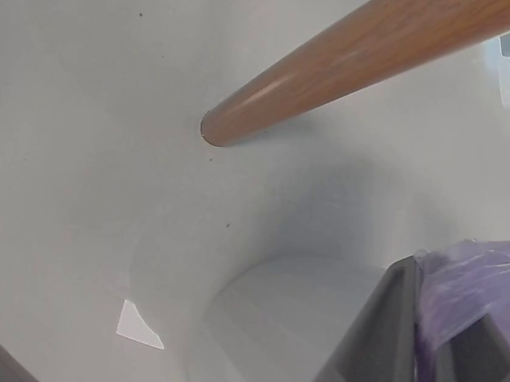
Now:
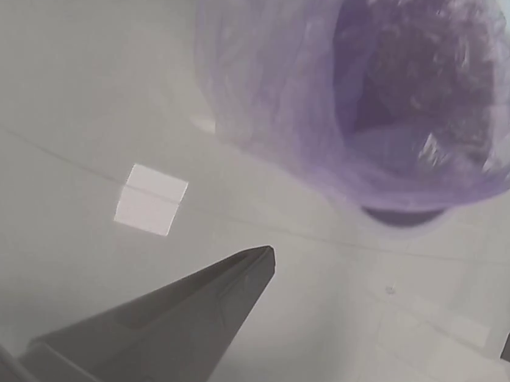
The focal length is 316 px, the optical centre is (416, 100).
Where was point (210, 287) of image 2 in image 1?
on the gripper
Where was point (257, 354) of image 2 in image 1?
out of view
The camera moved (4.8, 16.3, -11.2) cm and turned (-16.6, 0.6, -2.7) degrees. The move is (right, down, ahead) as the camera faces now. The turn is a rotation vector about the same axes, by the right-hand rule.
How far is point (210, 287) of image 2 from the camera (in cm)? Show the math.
Same point in image 1: it moves with the camera, so can't triangulate
Estimated depth ~ 5.9 cm
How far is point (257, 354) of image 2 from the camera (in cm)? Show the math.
Same point in image 1: out of view, so can't triangulate
Estimated depth ~ 34.8 cm
